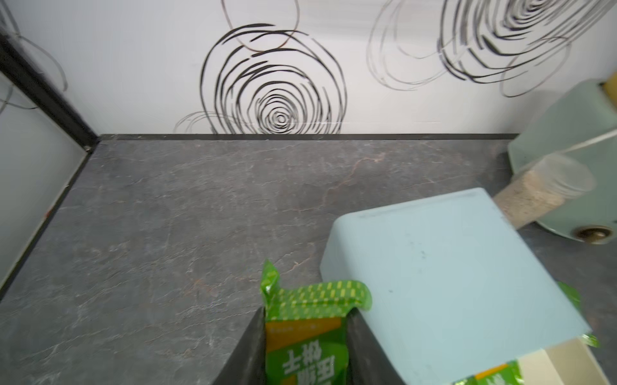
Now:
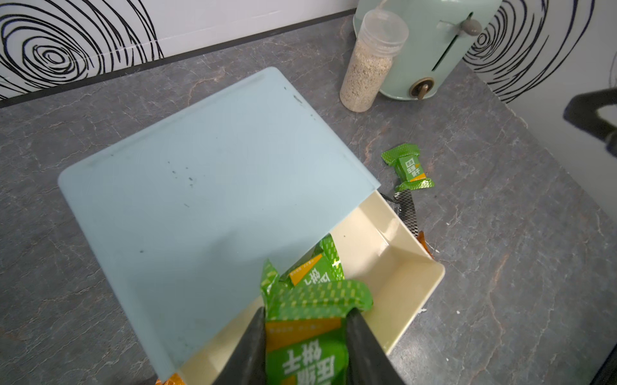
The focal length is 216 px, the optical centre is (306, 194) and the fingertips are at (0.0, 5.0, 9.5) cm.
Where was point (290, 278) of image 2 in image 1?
[474, 376]
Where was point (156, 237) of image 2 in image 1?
[399, 286]
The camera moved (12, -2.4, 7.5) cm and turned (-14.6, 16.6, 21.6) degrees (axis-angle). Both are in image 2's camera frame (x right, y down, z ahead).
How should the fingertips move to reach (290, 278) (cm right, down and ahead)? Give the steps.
Same point in image 1: (474, 376)
Lens distortion: small
Without the rotation = (474, 376) rotated by (14.6, -16.6, -21.6) degrees = (408, 236)
Disparity in x = 408 − 290 = 118 px
Pixels from centre = 408 − 306 = 102 px
Depth = (focal length × move right − pixels from centre × move ahead) ÷ disparity = (216 × 12 − 102 × 7.5) ÷ 118 = (2592 − 765) ÷ 118 = 1827 ÷ 118 = 15.5 cm
Right of the camera ≈ -1.2 cm
Down from the camera ≈ 5.6 cm
From the fingertips = (right, down, depth) − fingertips = (-1.2, 5.6, 15.5) − (0.0, 5.0, 9.5) = (-1.2, 0.6, 6.0) cm
Is that point where the fingertips would close? no
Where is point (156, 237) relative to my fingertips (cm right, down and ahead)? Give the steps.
Same point in image 1: (399, 286)
Lens distortion: small
Without the rotation = (399, 286) rotated by (14.6, -16.6, -21.6) degrees = (343, 198)
Disparity in x = 343 − 156 = 187 px
Pixels from centre = 343 − 306 = 37 px
Depth = (focal length × move right − pixels from centre × move ahead) ÷ disparity = (216 × 12 − 37 × 7.5) ÷ 187 = (2592 − 277.5) ÷ 187 = 2314.5 ÷ 187 = 12.4 cm
Right of the camera ≈ -8.7 cm
Down from the camera ≈ 2.3 cm
From the fingertips = (right, down, depth) − fingertips = (-8.7, 2.3, 12.4) − (0.0, 5.0, 9.5) = (-8.7, -2.7, 2.9) cm
Is that point where the fingertips would close? no
